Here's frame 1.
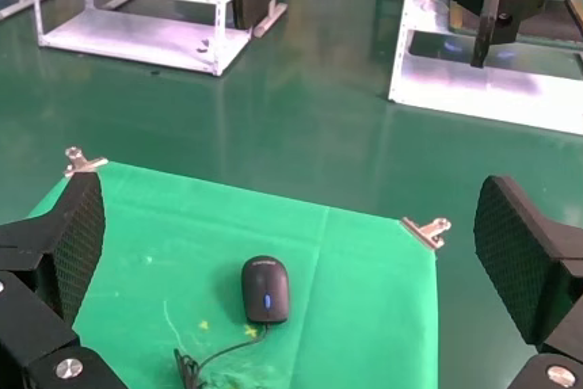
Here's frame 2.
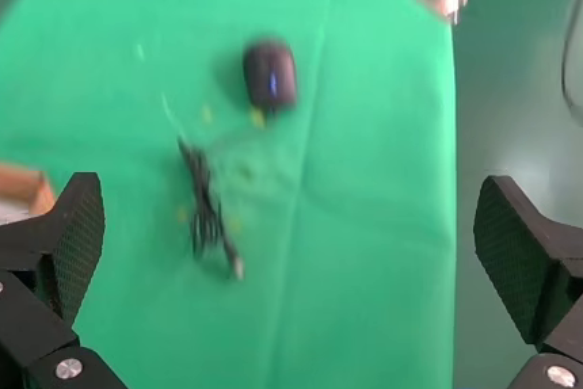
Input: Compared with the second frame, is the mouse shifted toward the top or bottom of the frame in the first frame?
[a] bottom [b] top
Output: [a] bottom
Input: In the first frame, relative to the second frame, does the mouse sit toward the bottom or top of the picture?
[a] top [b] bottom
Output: [b] bottom
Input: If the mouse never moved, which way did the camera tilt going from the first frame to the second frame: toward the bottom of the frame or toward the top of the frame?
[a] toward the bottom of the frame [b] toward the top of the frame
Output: [a] toward the bottom of the frame
